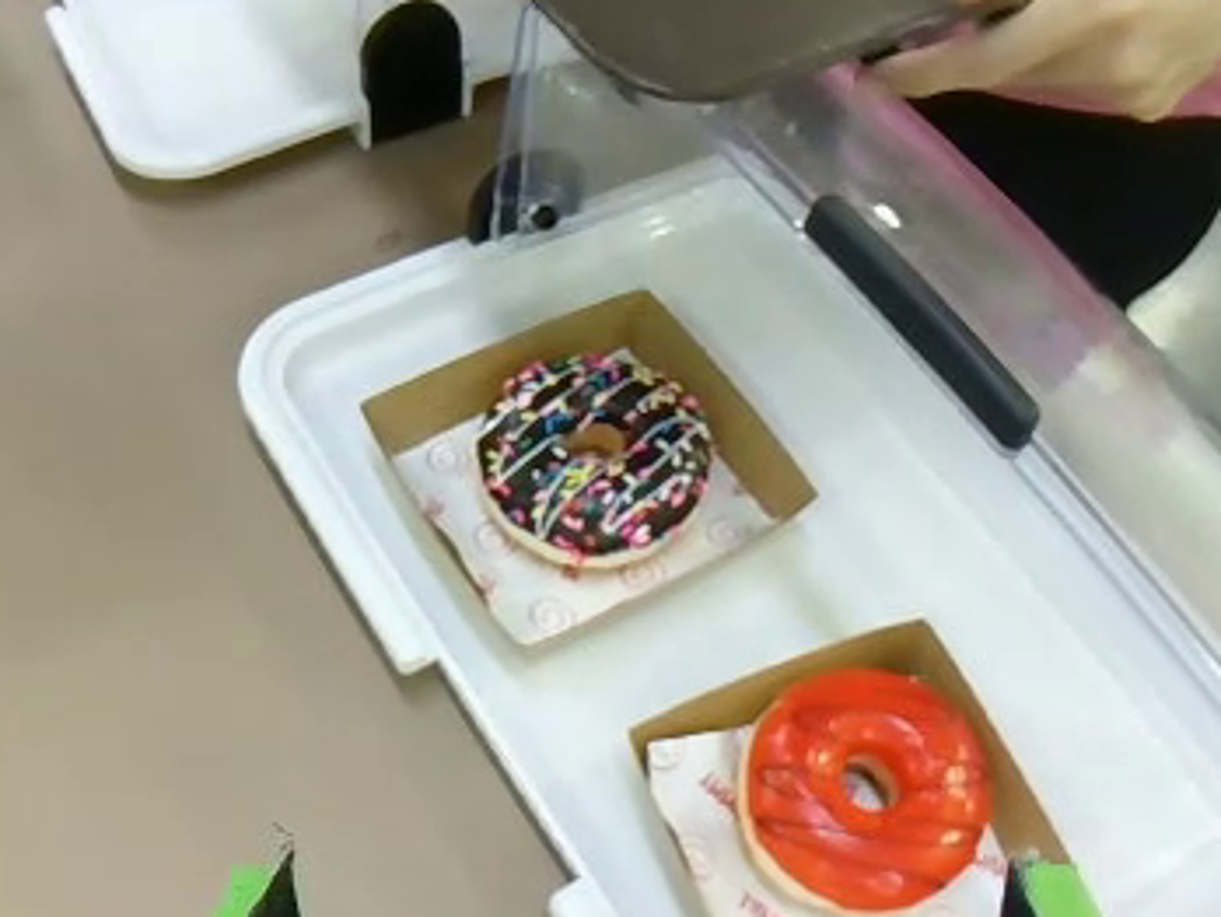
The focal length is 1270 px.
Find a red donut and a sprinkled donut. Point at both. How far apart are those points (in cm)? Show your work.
Red donut: at (883, 838), depth ≈ 42.9 cm
Sprinkled donut: at (596, 453), depth ≈ 49.8 cm
Offset in the image plane ≈ 17.2 cm
Depth offset = 49.8 - 42.9 = 6.9 cm
Straight-line distance = √(offset in the image plane² + depth offset²) = √(17.2² + 6.9²) = 18.5 cm
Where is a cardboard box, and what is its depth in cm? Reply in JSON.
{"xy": [449, 393], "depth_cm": 52.0}
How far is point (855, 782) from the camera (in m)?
0.447
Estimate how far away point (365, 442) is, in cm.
51.4
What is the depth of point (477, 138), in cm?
64.1
